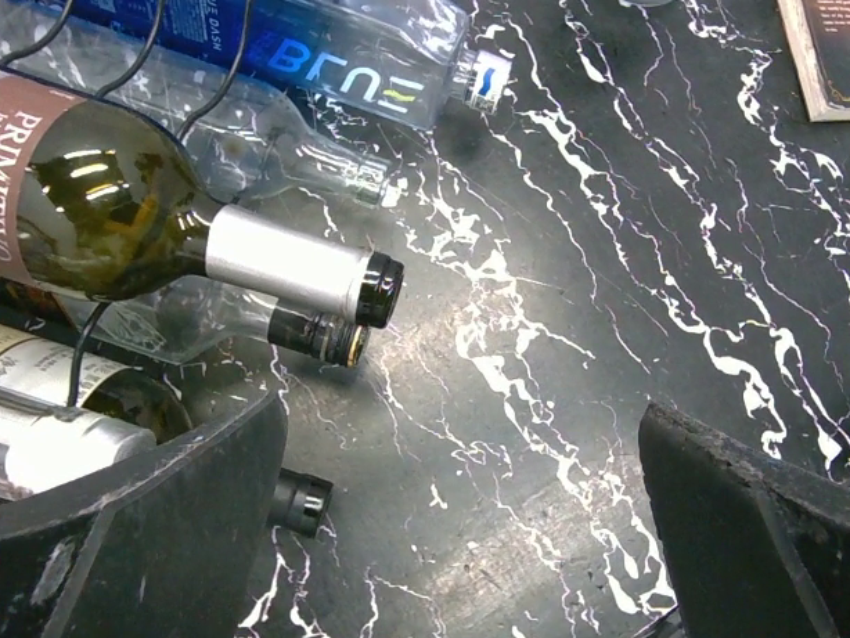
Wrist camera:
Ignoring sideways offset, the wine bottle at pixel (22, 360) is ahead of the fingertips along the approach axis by 0.069 m.
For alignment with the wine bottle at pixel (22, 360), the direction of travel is left.
